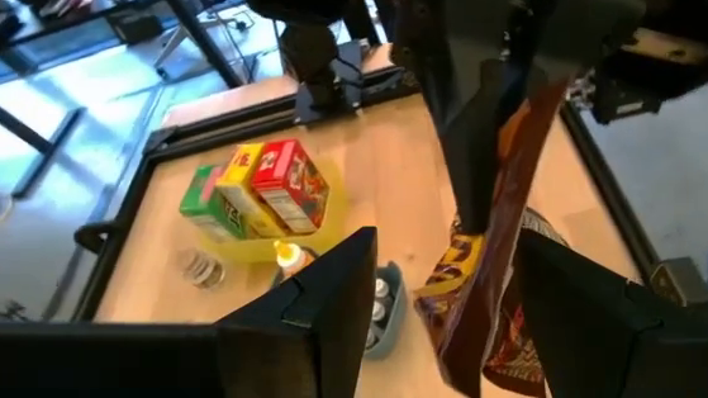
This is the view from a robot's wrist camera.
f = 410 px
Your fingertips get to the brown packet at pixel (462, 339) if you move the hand 0 centimeters to the right, 1 centimeter down and 2 centimeters back.
